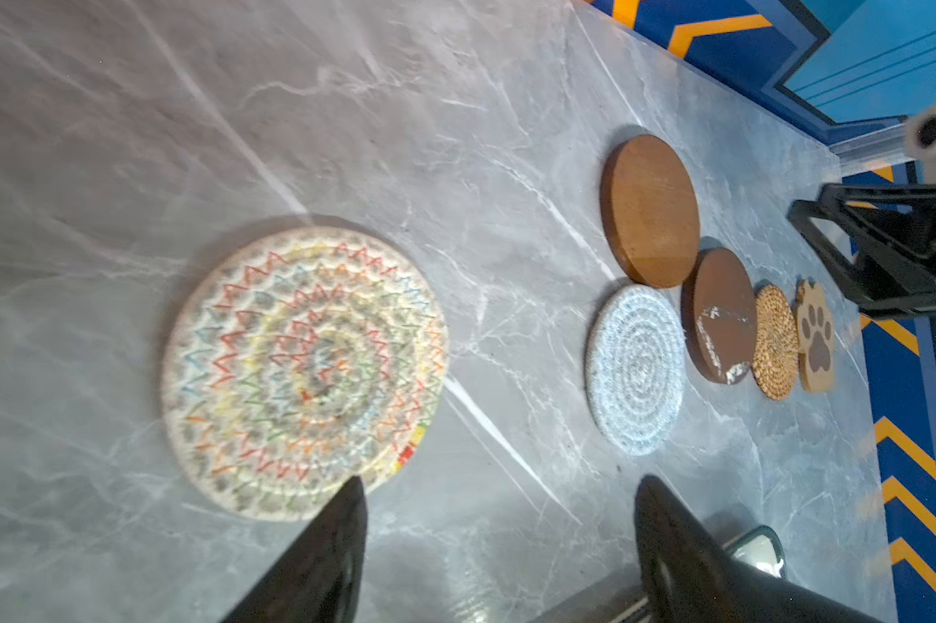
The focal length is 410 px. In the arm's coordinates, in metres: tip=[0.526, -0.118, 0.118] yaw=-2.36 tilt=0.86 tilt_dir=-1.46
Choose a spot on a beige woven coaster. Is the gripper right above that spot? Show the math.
Beige woven coaster: at (305, 372)
Spot straight below the gripper: (365, 434)
Error right in the picture ~ -0.024 m
Error up in the picture ~ 0.024 m
Picture right, in the arm's axes = (cos(yaw), sin(yaw)) = (cos(-2.36), sin(-2.36)) = (-0.710, -0.704)
Picture up, in the arm's axes = (-sin(yaw), cos(yaw)) = (0.704, -0.710)
Move = error right * picture right + error up * picture up = -0.024 * (-0.710, -0.704) + 0.024 * (0.704, -0.710) = (0.034, 0.000) m
New position = tip + move = (0.526, -0.118) + (0.034, 0.000) = (0.560, -0.118) m
Distance to move = sqrt(0.034**2 + 0.000**2) = 0.034 m
Lined up (within 0.02 m)? 0.034 >= 0.02, so no
